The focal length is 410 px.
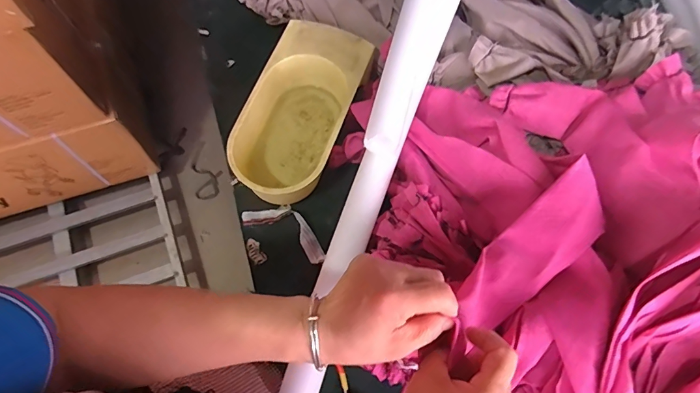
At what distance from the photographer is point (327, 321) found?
326mm

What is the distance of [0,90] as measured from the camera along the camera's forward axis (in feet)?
2.67

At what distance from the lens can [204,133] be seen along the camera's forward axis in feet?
4.66

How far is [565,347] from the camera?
407 millimetres

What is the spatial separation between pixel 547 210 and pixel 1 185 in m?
1.26

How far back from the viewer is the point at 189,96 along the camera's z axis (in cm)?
134.9

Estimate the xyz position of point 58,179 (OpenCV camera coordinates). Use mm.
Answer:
(-788, -46, 1101)

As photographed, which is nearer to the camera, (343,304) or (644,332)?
(343,304)

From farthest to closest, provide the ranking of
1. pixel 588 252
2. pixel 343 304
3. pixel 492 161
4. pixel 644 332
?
pixel 492 161
pixel 588 252
pixel 644 332
pixel 343 304

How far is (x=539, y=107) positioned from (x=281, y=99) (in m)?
0.40

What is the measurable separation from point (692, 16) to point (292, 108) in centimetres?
60.2

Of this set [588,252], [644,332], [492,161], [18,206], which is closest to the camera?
[644,332]

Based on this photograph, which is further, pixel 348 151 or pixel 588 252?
pixel 348 151

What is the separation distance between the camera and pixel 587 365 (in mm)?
394

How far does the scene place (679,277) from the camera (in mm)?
412

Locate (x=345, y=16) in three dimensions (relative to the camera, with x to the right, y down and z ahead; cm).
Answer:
(-0.8, -28.7, 67.8)

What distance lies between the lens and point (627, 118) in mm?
537

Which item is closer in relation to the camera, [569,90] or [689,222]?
[689,222]

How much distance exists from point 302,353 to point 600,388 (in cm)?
28.6

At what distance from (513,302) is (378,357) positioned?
20.3 cm

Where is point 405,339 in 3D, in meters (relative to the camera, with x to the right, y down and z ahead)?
(0.044, 0.114, 0.321)

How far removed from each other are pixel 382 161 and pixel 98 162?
36.21 inches

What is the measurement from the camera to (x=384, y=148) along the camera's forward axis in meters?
0.52
